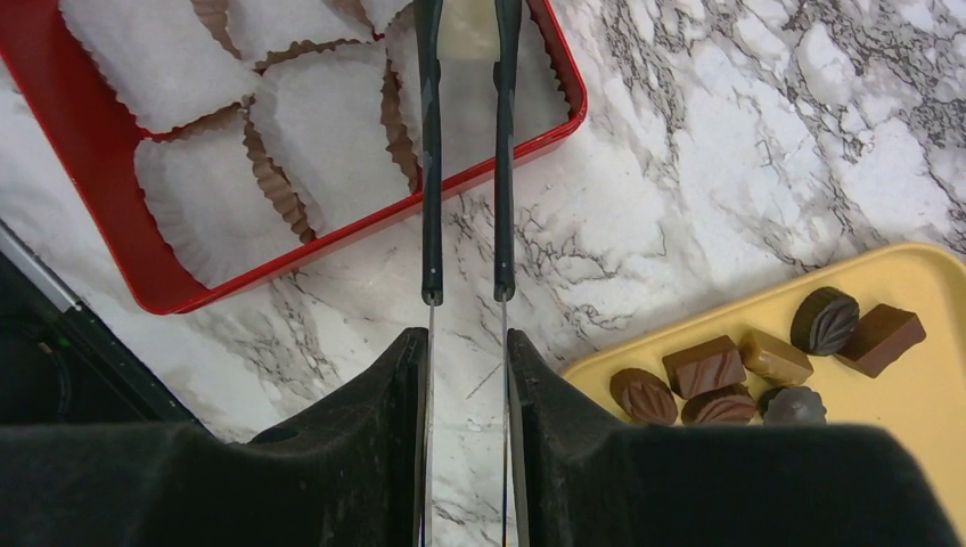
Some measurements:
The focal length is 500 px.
Judging by the photo, are the gripper fingertips left of the tan round chocolate at column 641, row 396 or right of it? left
Is the tan round chocolate at column 641, row 396 found to the left or right of the yellow tray at column 907, row 276 in this wrist-cam image? left
Does a forward move of 2in leave the gripper's fingertips short of the tan round chocolate at column 641, row 396? (yes/no) no
If the robot picked up the yellow tray at column 907, row 276, which way would it have to carry it in the image to reach the tan round chocolate at column 641, row 396, down or up? down
Would advancing the gripper 6in along its pointing direction leave the fingertips short of the point level with the yellow tray at column 907, row 276? (yes/no) no
